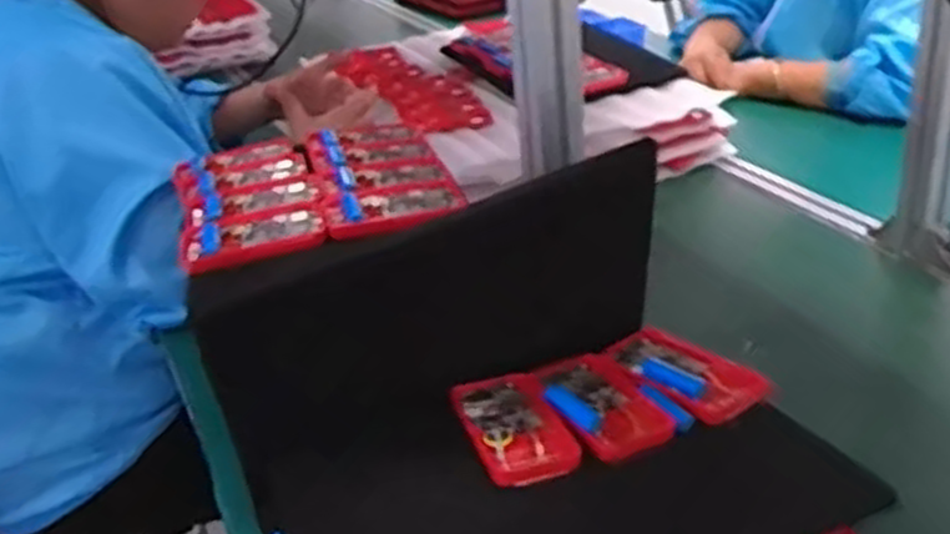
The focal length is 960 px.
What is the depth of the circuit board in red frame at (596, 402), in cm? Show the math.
Edges: (559, 362), (646, 450)
Real size ≈ 9.4 cm
Size in the image = sqrt((646 - 559)^2 + (450 - 362)^2) = 124 px
Distance from the camera = focal length * real size / size in the image = 960 * 9.4 / 124 = 72.8 cm
